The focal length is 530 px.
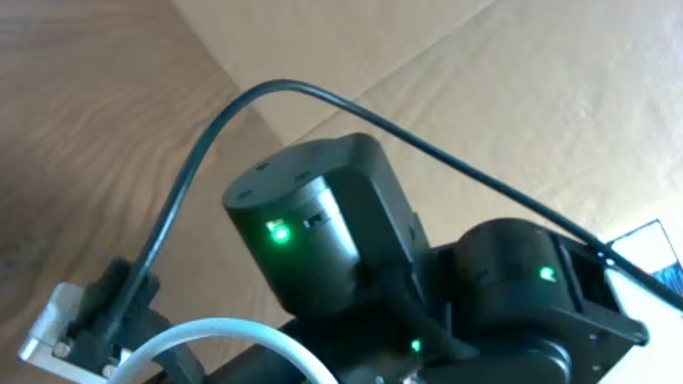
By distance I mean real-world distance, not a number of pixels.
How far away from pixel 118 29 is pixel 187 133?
0.486ft

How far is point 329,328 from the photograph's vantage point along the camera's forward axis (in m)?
0.224

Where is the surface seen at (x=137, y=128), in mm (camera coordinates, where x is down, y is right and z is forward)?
(-70, -226, 590)

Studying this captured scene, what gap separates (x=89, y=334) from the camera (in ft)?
0.645

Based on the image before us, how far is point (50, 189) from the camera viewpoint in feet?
1.488

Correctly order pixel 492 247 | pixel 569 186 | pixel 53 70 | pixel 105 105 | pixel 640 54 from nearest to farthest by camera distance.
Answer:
pixel 492 247, pixel 53 70, pixel 105 105, pixel 640 54, pixel 569 186

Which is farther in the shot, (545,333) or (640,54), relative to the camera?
(640,54)

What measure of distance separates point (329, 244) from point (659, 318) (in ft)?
0.491

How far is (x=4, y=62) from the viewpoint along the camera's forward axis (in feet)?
1.594

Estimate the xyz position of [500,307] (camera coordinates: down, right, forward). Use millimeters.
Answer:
(46, 63, 203)

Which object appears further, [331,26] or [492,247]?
[331,26]

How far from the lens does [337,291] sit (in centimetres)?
21.4

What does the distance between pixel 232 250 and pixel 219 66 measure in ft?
1.105

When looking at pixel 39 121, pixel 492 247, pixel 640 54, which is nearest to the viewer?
pixel 492 247

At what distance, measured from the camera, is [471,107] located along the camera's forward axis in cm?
79.3

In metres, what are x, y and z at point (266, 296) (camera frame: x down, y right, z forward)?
(0.125, -0.089, 0.623)

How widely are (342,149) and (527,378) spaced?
11.8cm

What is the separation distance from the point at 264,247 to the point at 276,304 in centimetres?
44.0

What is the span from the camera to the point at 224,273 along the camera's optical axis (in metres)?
0.583

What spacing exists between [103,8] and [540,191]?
2.182ft

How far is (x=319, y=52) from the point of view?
799 mm

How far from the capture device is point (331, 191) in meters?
0.205
